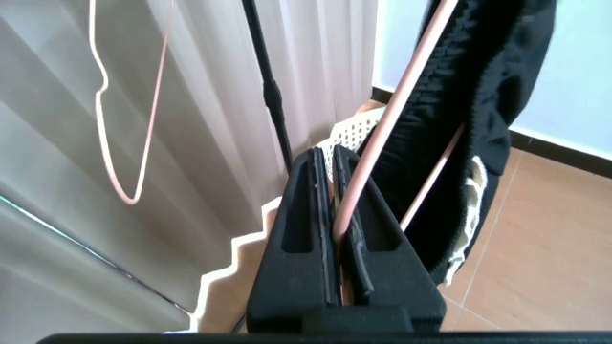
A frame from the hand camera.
**Checking: how far is pixel [582, 205] from my camera right now?
[a] 183.2 cm
[b] 58.4 cm
[c] 85.5 cm
[d] 125.1 cm**
[d]

**Camera-to-pixel [540, 290] range?
[a] 226.2 cm
[b] 107.9 cm**
[b]

**Between pixel [173, 295] and pixel [383, 31], which is nearer the lens?
[a] pixel [383, 31]
[b] pixel [173, 295]**
[b]

**Guess how far pixel [516, 231] is from the lens.
[a] 175.2 cm
[b] 122.4 cm
[c] 359.0 cm
[d] 250.8 cm**
[b]

**Range to pixel [184, 261]?
[a] 70.6 cm
[b] 45.8 cm
[c] 108.8 cm**
[c]

**What's the length of the vector from pixel [173, 295] to pixel [184, 261]?
[a] 6.3 cm
[b] 21.1 cm
[c] 11.6 cm**
[c]

**Would pixel [155, 178] be more than 40 cm from the camera in this shot?
[a] No
[b] Yes**
[b]

**Find the real distance, not the image one, between pixel [582, 205] and pixel [540, 290].
[a] 44.3 cm
[b] 20.5 cm**
[a]

